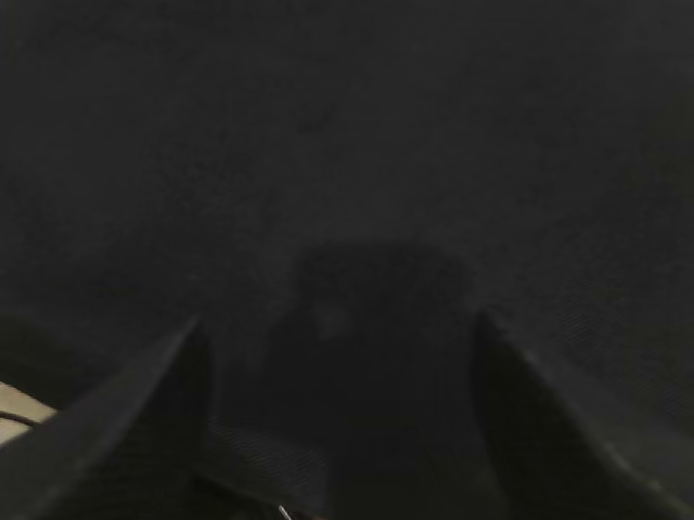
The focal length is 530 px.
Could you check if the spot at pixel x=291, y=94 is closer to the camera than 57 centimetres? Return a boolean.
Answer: true
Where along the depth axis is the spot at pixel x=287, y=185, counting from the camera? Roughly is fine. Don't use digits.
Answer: twenty-two centimetres
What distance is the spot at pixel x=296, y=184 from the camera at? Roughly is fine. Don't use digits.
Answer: twenty-two centimetres
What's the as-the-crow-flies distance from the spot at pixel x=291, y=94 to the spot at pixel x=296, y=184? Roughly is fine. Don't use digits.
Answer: four centimetres
